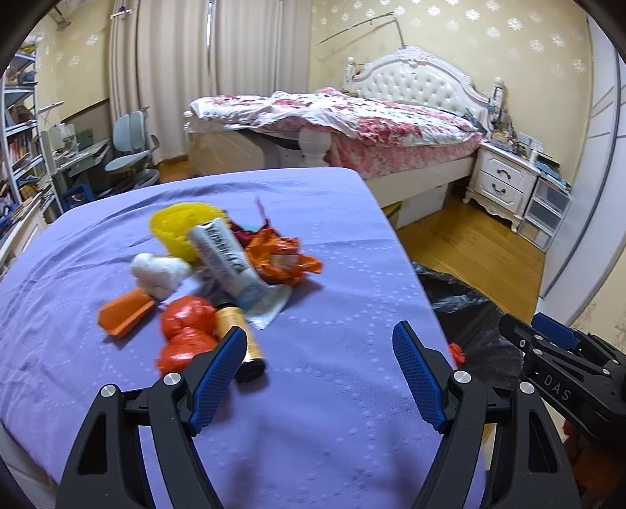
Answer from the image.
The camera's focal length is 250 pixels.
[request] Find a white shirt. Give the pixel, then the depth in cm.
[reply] not in view
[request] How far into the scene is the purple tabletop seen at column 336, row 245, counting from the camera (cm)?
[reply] around 25.8 cm
